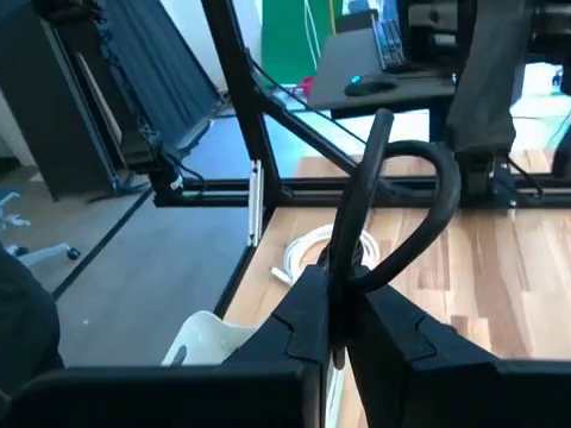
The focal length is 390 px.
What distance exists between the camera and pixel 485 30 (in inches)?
5.36

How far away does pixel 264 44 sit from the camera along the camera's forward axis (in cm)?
324.5

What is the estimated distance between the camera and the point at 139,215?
2.52 meters

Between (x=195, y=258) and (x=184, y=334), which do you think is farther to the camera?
(x=195, y=258)

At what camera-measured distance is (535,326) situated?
45.4 cm

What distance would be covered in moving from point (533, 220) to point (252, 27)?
3239 mm

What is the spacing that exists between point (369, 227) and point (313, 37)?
2.80 m

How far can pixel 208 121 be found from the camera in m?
3.47

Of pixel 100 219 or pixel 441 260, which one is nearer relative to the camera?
pixel 441 260

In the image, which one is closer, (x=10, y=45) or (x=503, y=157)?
(x=503, y=157)

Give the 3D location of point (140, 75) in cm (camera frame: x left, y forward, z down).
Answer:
(102.8, 279.8, -98.9)

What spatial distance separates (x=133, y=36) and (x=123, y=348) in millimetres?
2143

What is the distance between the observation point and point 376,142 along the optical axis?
0.09 metres

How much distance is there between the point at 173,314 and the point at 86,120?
1.54 metres

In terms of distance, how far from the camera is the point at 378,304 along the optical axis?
0.08 metres

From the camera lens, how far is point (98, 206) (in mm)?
2730

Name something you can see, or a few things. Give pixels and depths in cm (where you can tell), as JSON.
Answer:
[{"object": "thin black USB cable", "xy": [445, 190]}, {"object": "doubled stretch", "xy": [347, 268], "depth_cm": 9.1}]

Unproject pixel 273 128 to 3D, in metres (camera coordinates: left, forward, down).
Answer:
(0.024, 0.768, -0.168)
